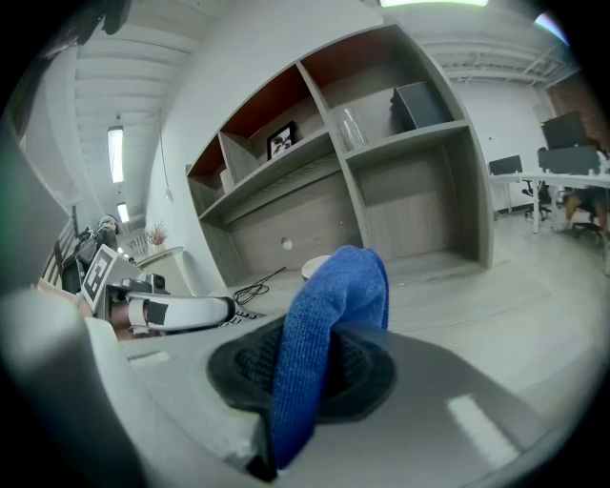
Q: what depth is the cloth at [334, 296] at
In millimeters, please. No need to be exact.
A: 79 millimeters.
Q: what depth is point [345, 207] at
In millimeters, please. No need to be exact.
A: 401 millimeters.
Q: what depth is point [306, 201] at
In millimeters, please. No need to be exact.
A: 450 millimeters.
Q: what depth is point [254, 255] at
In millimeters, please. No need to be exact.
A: 649 millimeters.
